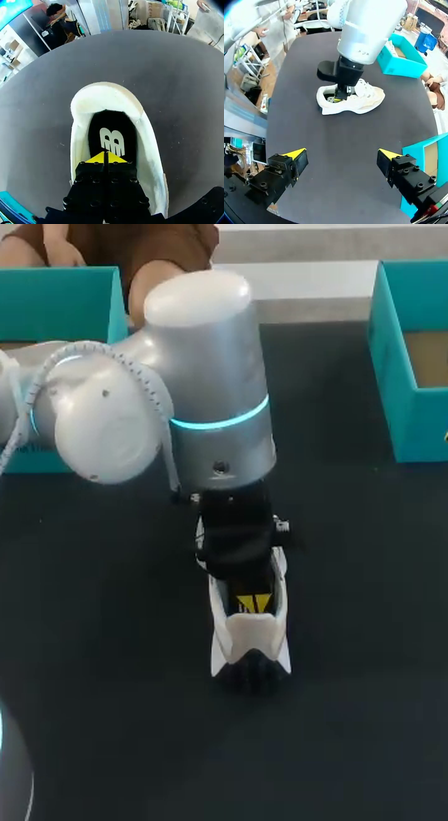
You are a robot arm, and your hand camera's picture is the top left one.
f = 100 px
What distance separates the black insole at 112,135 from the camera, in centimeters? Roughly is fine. 12 cm.
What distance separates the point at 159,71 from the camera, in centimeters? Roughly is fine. 19 cm.
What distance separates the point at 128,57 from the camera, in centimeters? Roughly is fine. 21 cm.
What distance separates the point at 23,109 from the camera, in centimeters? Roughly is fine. 22 cm.
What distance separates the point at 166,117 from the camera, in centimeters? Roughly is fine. 16 cm.
